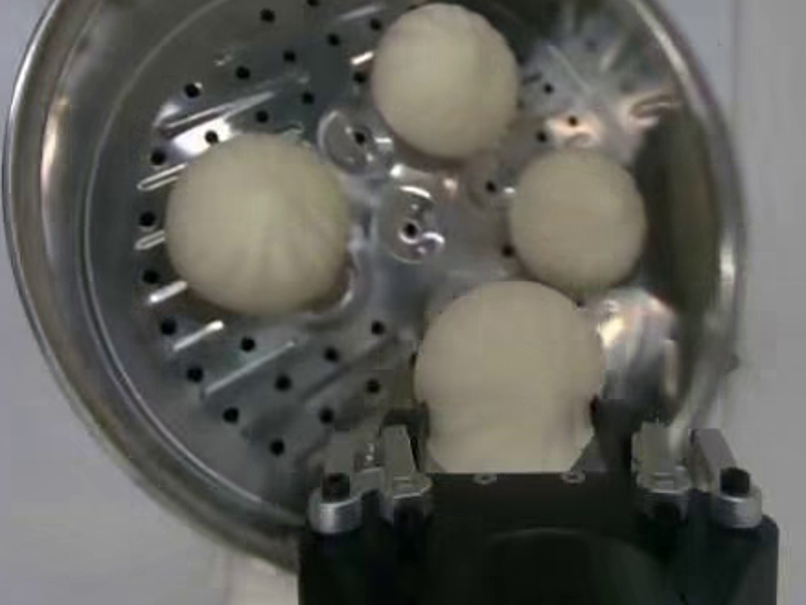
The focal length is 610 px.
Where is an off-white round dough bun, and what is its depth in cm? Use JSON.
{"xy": [258, 214], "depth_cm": 23.6}
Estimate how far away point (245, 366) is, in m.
0.265
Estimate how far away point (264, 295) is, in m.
0.248
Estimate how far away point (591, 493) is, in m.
0.156
